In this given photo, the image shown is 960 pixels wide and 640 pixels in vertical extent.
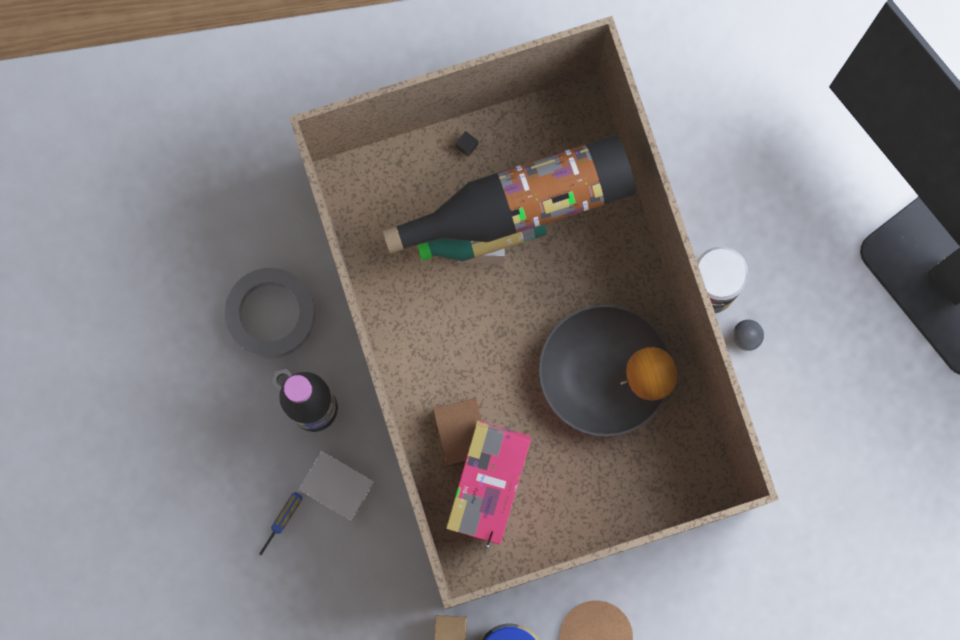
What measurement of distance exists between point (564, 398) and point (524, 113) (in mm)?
373

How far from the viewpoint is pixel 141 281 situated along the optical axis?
8.260ft

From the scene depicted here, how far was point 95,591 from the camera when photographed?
8.077 feet

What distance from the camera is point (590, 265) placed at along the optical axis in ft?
8.261

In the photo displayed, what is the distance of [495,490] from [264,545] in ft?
1.013

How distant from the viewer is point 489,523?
2375mm

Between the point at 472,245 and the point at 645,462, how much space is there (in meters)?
0.354

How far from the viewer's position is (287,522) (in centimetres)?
246.5

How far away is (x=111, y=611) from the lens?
2.459m

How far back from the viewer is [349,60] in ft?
8.396

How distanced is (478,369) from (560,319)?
0.122 m

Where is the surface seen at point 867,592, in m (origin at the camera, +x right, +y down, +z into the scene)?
(0.482, 0.339, 2.462)

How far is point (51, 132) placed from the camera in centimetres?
254.5

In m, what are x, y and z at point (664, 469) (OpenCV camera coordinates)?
(0.231, 0.187, 2.481)
